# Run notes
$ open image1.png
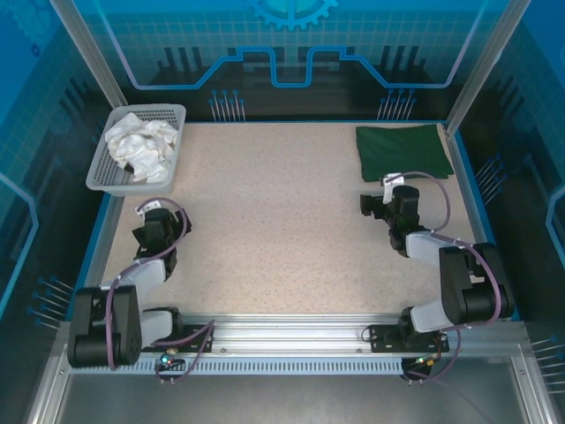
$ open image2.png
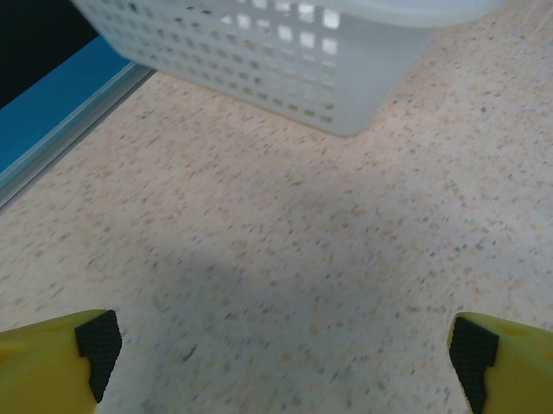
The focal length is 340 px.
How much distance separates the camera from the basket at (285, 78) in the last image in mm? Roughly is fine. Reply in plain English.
Roughly 177 mm.

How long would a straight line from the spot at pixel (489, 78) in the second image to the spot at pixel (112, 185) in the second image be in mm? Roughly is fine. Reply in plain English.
Straight line: 275 mm.

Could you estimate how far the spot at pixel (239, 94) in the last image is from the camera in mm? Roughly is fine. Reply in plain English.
The depth is 220 mm.

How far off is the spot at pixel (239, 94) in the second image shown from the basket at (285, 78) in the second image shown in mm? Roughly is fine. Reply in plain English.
Somewhere around 53 mm.

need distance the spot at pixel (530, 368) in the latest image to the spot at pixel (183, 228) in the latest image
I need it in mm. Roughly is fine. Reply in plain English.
About 155 mm apart.

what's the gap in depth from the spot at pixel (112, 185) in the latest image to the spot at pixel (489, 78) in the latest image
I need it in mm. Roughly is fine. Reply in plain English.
Just about 56 mm.

